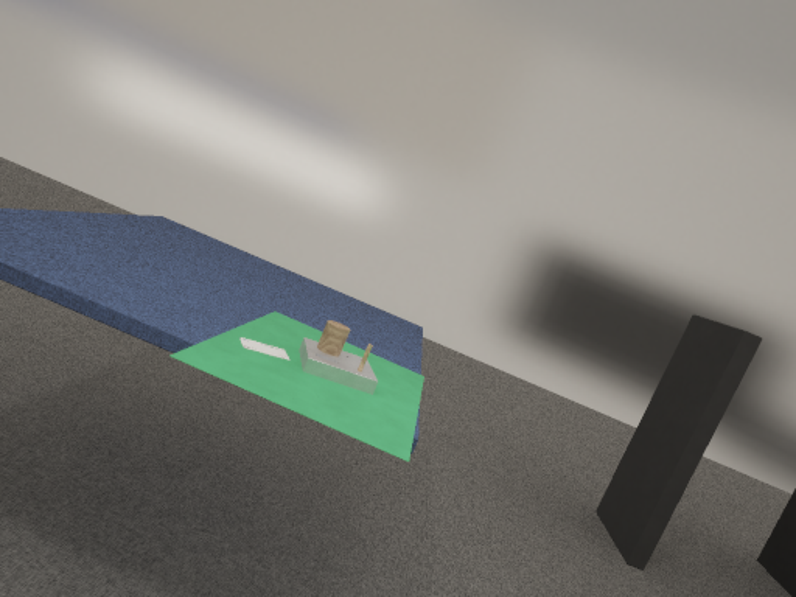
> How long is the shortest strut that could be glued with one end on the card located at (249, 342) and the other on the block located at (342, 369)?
0.022 m
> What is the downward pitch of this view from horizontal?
7°
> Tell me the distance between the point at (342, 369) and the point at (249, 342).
0.173 m
